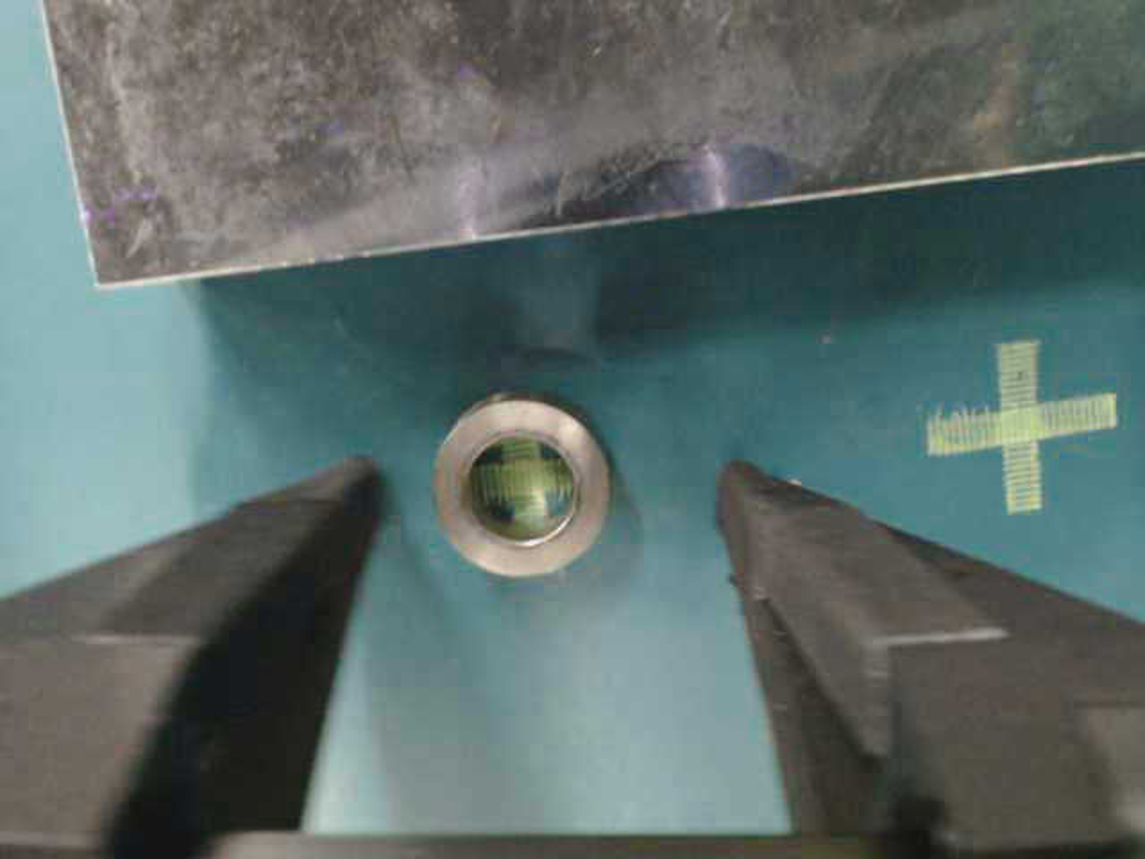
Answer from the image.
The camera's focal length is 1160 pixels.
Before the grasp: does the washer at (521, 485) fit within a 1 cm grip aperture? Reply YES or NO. NO
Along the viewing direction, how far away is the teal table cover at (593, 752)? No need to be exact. Approximately 18 cm
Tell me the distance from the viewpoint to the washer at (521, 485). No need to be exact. Approximately 17 cm
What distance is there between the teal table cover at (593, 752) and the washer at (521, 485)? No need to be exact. Approximately 4 cm
